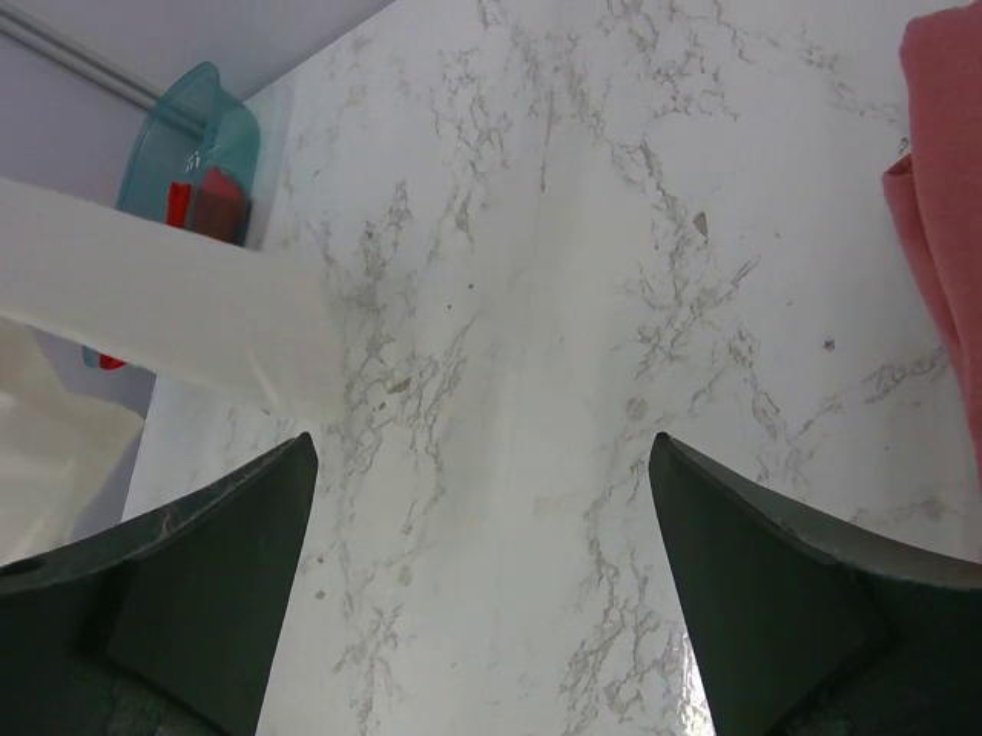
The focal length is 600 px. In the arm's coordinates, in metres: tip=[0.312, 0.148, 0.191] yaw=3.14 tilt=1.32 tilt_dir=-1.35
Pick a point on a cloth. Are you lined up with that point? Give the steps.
Cloth: at (932, 187)
Spot straight below the gripper: (728, 519)
Error right in the picture ≈ 0.106 m
Error up in the picture ≈ 0.090 m
Picture right, in the arm's axes = (cos(yaw), sin(yaw)) = (cos(3.14), sin(3.14)) = (-1.000, 0.002)
Picture up, in the arm's axes = (-sin(yaw), cos(yaw)) = (-0.002, -1.000)
Move = error right × picture right + error up × picture up = 0.106 × (-1.000, 0.002) + 0.090 × (-0.002, -1.000) = (-0.106, -0.090) m
New position = tip + move = (0.312, 0.148) + (-0.106, -0.090) = (0.206, 0.058) m
Distance to move = √((-0.106)² + (-0.090)²) = 0.139 m
Lined up (within 0.02 m)? 0.139 ≥ 0.02, so no
